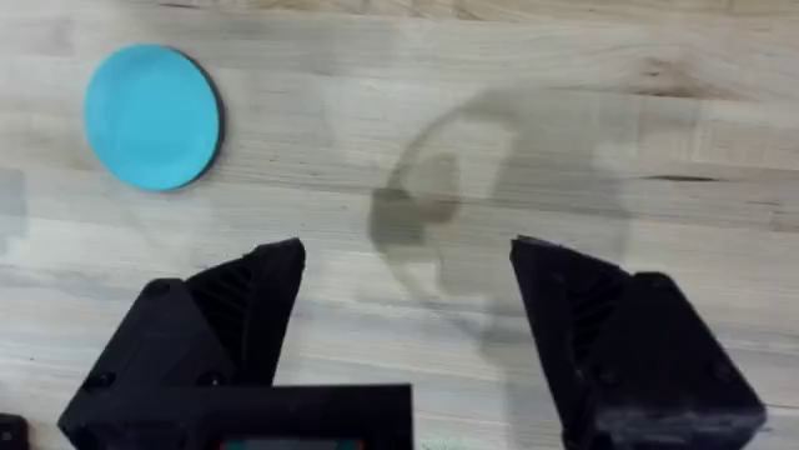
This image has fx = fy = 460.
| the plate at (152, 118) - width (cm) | 12 |
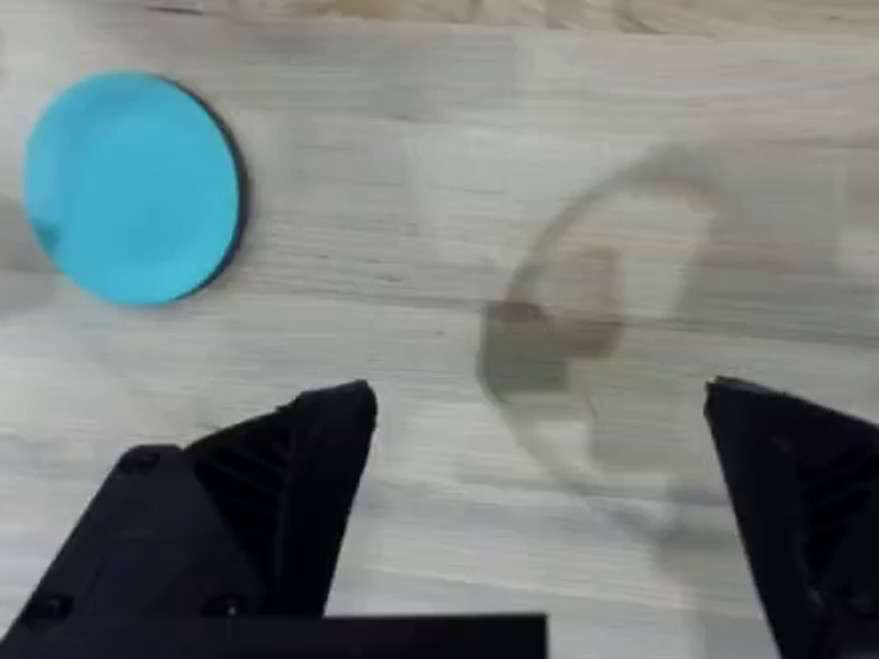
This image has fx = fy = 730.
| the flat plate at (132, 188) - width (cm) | 12 |
